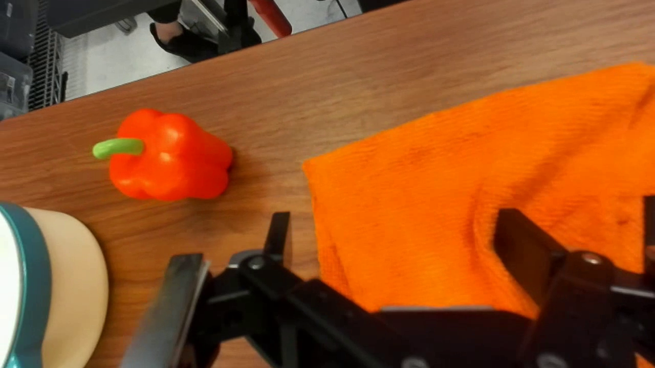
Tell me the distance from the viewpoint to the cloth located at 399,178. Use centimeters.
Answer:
19.2
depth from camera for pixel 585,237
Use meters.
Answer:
0.158
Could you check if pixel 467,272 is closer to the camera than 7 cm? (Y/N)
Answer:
N
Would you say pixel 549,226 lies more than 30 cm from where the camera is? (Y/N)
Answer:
N
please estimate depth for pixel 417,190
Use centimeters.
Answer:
18.8
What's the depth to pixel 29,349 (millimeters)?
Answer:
177
